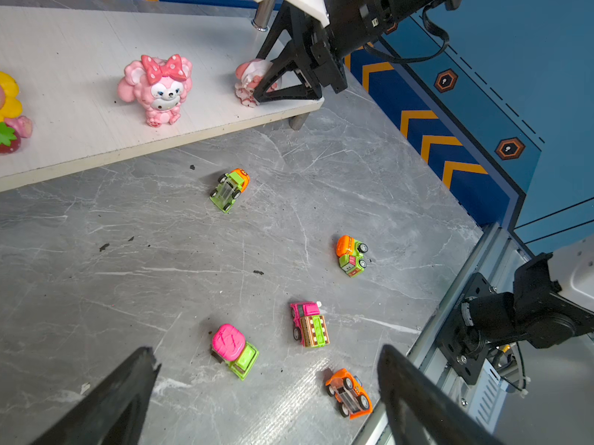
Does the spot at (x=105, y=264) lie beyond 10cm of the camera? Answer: Yep.
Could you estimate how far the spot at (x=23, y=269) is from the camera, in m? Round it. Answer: 0.20m.
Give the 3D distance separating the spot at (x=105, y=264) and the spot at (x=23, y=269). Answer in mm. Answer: 64mm.
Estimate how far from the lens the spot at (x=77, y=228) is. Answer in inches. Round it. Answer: 9in.
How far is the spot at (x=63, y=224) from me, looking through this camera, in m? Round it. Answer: 0.23m.
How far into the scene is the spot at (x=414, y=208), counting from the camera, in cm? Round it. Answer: 53cm.
